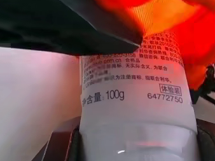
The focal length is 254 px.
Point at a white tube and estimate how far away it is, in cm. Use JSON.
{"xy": [133, 120], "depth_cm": 7.4}
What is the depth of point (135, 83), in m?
0.080
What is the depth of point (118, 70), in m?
0.082
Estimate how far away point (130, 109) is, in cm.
7.6
